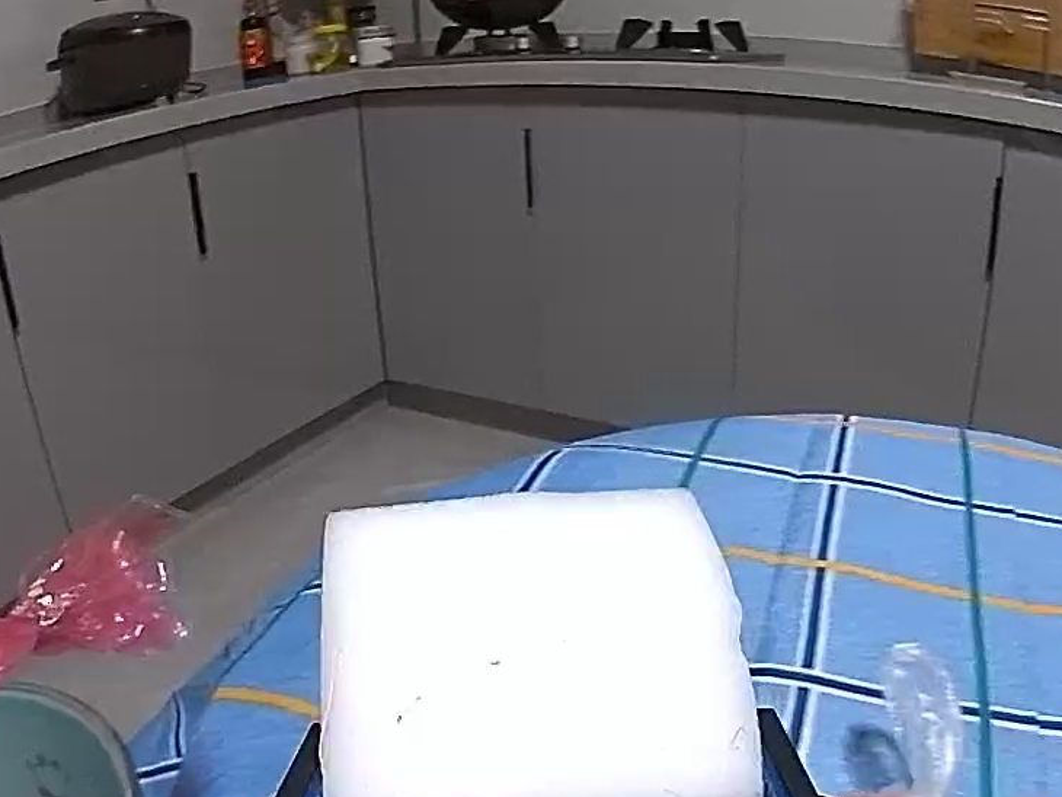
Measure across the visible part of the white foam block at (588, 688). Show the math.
Real size ~ 5.5 cm
Endpoints: (320, 710), (749, 675)
Apparent size = sqrt((749 - 320)**2 + (710 - 675)**2) = 430 px
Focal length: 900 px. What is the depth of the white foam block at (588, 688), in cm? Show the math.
Distance = focal length * real size / apparent size = 900 * 5.5 / 430 = 11.5 cm
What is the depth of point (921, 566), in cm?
41.0
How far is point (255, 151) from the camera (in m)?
1.51
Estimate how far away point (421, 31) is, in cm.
214.4
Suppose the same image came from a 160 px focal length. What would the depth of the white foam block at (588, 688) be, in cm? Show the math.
Distance = focal length * real size / apparent size = 160 * 5.5 / 430 = 2.0 cm
